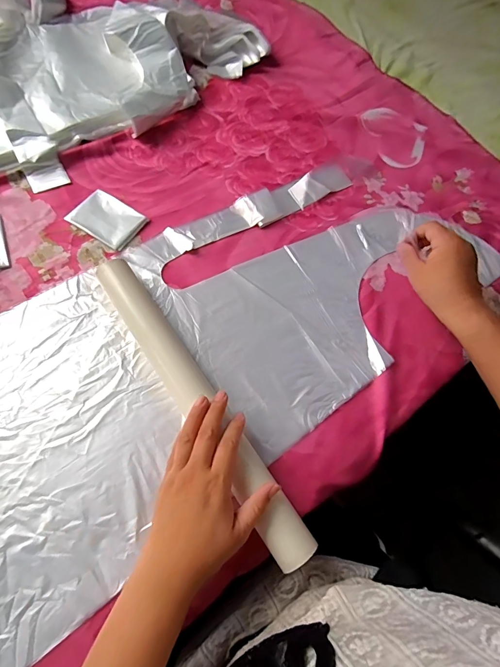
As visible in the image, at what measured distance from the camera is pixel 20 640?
0.293m

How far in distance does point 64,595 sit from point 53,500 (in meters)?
0.080

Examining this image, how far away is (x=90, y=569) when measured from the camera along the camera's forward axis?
1.037 ft

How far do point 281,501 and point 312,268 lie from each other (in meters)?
0.286

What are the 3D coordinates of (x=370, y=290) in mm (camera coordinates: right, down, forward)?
(159, -57, 464)

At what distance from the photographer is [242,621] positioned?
33.2 centimetres

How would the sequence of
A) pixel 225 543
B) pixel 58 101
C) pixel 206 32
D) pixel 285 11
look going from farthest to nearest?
pixel 285 11, pixel 206 32, pixel 58 101, pixel 225 543

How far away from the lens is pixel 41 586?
0.309 m

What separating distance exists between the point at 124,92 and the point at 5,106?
0.162 m

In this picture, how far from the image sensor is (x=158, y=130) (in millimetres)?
530

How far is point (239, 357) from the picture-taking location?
0.410m

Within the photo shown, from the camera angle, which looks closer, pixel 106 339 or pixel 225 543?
pixel 225 543

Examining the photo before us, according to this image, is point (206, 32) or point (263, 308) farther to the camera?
point (206, 32)

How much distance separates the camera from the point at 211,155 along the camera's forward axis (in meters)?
0.526

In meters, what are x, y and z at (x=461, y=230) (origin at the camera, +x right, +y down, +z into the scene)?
(0.308, -0.149, 0.511)

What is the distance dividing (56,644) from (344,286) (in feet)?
1.516

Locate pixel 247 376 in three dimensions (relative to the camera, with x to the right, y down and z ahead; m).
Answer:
(-0.003, 0.049, 0.401)

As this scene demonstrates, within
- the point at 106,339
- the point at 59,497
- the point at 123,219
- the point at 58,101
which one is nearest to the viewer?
the point at 59,497

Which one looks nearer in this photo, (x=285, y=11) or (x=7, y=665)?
(x=7, y=665)

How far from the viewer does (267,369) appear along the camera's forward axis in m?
0.407

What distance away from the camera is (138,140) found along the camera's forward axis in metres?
0.520

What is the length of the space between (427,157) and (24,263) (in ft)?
1.995

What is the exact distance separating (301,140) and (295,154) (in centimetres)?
3.6
